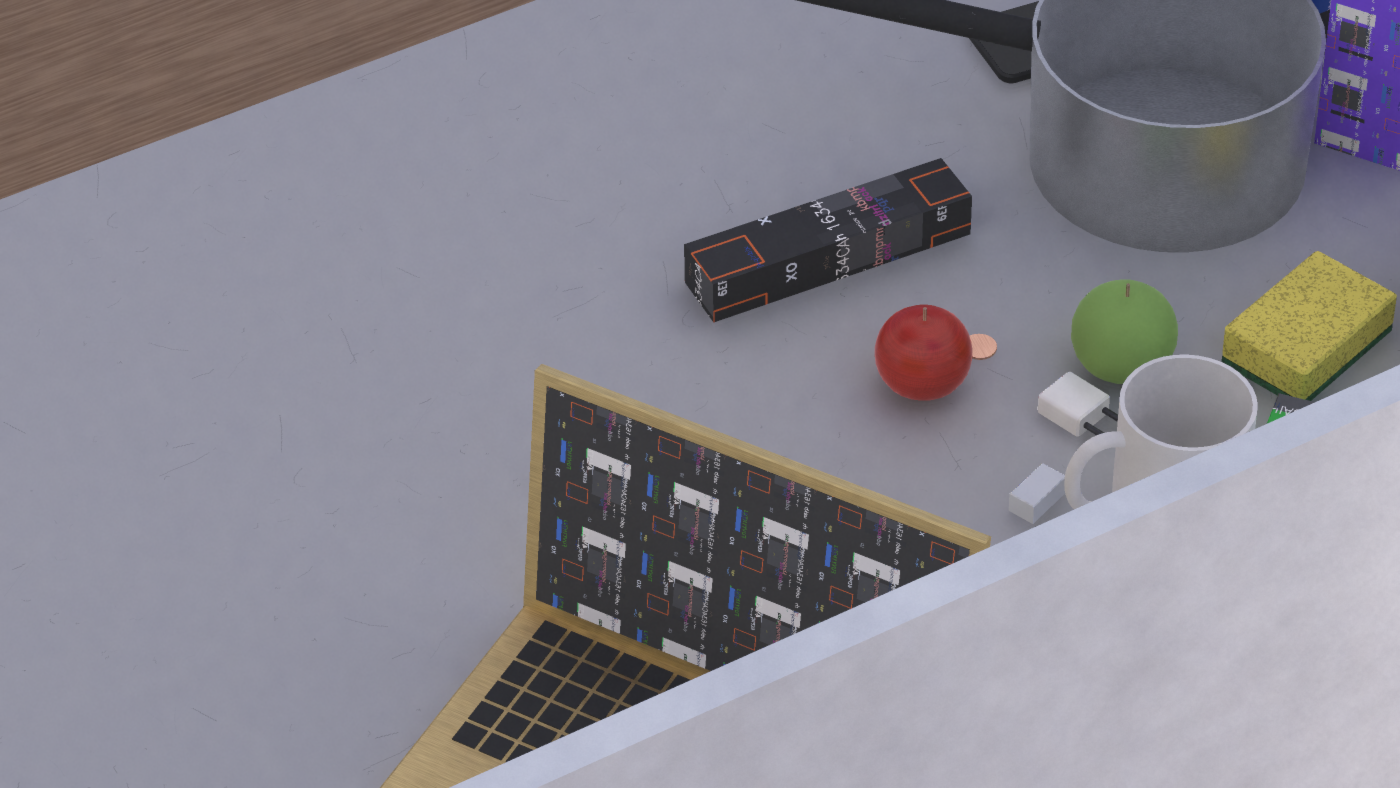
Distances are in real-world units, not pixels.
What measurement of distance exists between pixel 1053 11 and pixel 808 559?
0.589 m

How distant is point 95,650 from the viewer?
258.1 centimetres

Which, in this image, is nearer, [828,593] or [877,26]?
[828,593]

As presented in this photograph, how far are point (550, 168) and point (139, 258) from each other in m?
0.294

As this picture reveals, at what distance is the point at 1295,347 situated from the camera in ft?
8.906

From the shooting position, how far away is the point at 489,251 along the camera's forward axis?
284.1 cm

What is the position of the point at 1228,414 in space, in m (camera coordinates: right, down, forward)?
(0.336, 0.013, 2.623)

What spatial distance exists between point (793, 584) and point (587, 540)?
0.144 m

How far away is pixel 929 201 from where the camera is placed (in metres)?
2.817

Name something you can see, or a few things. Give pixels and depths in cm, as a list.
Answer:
- block (1037,493): 264.5 cm
- sponge (1309,328): 272.7 cm

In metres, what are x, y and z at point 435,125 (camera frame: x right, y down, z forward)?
(-0.188, -0.191, 2.937)

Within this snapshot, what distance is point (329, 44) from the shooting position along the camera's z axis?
421.1 centimetres

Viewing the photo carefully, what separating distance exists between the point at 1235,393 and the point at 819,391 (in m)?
0.291

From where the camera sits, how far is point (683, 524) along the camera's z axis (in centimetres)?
248.3

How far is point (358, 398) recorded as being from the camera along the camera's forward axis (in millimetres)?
2739

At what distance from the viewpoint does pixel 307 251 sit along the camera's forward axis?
9.329 ft

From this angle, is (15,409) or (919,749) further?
(15,409)

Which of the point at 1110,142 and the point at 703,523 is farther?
the point at 1110,142
